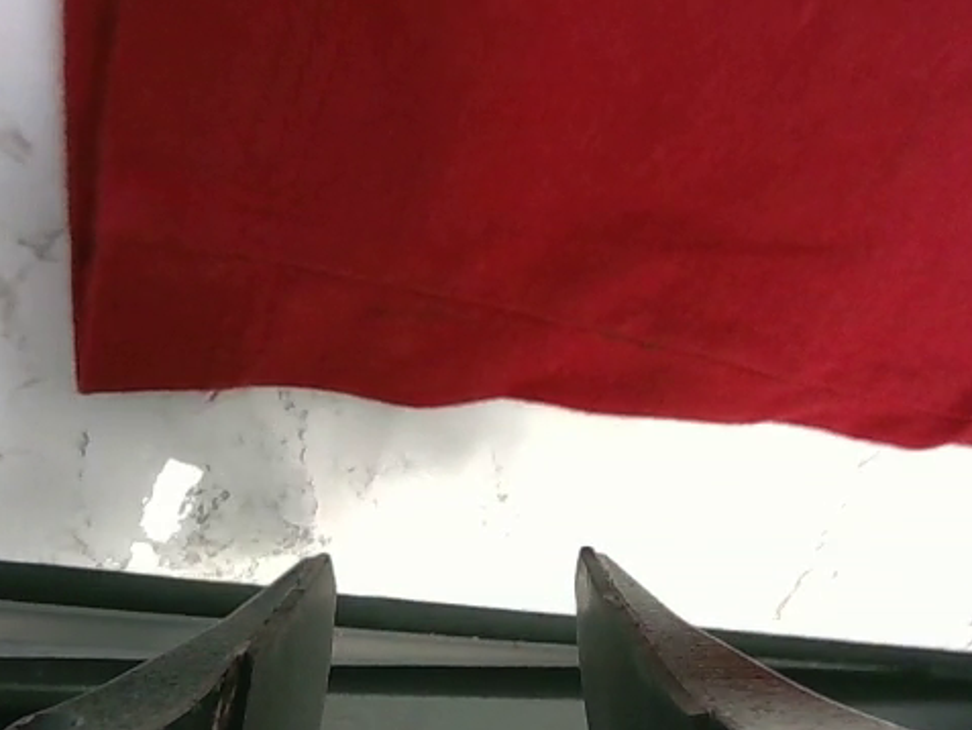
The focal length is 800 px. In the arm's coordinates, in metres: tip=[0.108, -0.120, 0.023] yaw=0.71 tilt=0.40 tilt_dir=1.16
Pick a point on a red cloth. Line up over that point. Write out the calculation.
Red cloth: pixel (793, 202)
Spot straight below the gripper: (415, 510)
Gap right in the picture ~ 0.072 m
Gap up in the picture ~ 0.056 m
Picture right, in the arm's axes = (cos(yaw), sin(yaw)) = (cos(0.71), sin(0.71)) = (0.758, 0.652)
Picture up, in the arm's axes = (-sin(yaw), cos(yaw)) = (-0.652, 0.758)
Move = gap right * picture right + gap up * picture up = 0.072 * (0.758, 0.652) + 0.056 * (-0.652, 0.758) = (0.018, 0.089) m
Target = tip + move = (0.108, -0.120) + (0.018, 0.089) = (0.126, -0.031) m
Length of the move = sqrt(0.018**2 + 0.089**2) = 0.091 m
Lined up already (within 0.02 m)? 0.091 >= 0.02, so no
